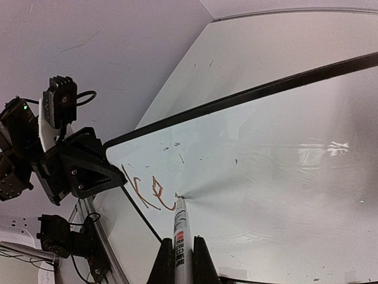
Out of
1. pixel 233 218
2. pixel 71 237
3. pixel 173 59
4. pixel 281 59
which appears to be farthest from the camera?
pixel 173 59

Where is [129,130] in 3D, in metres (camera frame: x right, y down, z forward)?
(-0.171, -0.038, 0.620)

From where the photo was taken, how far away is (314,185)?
4.17 inches

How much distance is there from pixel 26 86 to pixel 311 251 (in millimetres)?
637

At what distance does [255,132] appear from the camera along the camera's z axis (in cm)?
11.1

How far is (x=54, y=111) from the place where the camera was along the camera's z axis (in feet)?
0.61

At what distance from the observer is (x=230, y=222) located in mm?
159

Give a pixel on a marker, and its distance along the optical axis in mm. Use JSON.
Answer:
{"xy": [182, 233], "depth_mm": 101}

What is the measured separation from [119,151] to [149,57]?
48.7cm

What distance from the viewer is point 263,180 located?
0.12 m

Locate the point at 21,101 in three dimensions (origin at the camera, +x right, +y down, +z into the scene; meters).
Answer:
(-0.233, -0.059, 0.221)

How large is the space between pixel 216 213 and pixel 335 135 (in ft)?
0.37

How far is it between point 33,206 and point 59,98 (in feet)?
1.80

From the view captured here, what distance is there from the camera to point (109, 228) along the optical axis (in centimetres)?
46.5

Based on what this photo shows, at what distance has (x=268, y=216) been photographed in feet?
0.45

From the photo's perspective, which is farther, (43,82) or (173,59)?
(173,59)

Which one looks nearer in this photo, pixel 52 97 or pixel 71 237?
pixel 52 97

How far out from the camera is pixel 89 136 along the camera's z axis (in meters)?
0.24
